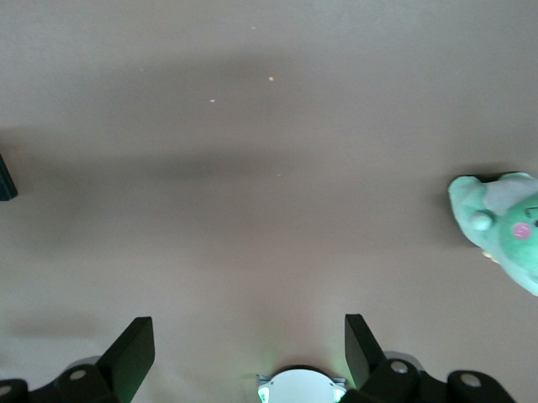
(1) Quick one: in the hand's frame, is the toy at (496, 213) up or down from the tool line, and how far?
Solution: up: 0.023 m
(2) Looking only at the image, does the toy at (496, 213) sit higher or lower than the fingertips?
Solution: higher
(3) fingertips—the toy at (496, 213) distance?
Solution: 0.341 m
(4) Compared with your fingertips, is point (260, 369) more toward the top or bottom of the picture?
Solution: bottom
